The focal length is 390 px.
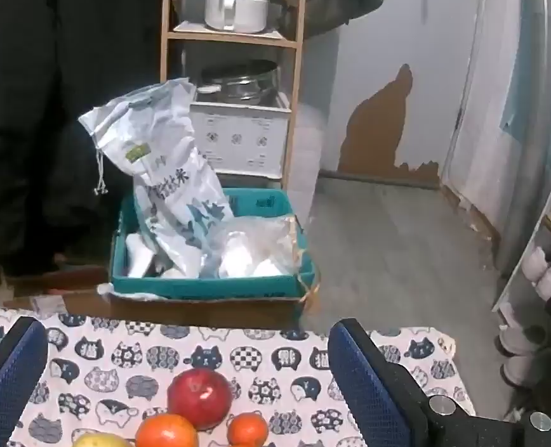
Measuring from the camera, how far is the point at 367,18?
4.796 ft

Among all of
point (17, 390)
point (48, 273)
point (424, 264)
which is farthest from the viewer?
point (424, 264)

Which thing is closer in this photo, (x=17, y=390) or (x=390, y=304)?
(x=17, y=390)

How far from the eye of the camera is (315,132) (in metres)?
1.224

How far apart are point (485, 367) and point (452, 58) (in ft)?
4.310

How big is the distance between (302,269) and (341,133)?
120.7 centimetres

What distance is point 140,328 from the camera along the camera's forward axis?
485 millimetres

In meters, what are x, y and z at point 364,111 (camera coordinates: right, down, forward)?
(0.416, -0.496, 1.703)

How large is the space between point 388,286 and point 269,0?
937 millimetres

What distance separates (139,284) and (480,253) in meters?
1.438

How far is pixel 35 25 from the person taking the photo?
0.513 meters

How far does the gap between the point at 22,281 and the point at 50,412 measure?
0.623 metres

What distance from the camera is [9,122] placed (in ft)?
1.740

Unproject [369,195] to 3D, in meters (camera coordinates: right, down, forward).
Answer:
(0.437, -0.126, 1.781)

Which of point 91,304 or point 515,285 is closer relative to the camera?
point 91,304

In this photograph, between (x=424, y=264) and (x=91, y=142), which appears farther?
(x=424, y=264)

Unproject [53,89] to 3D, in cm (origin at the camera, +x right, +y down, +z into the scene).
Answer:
(-38.4, -24.3, 58.6)

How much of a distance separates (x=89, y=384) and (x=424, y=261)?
1.288 meters

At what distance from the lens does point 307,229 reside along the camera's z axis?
1490 mm

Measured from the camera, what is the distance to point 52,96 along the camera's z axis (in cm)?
58.9

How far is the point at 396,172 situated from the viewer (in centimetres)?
189.0

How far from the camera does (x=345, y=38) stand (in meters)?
1.505

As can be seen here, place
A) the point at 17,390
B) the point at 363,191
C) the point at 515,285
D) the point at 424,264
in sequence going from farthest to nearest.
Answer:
the point at 363,191 → the point at 424,264 → the point at 515,285 → the point at 17,390
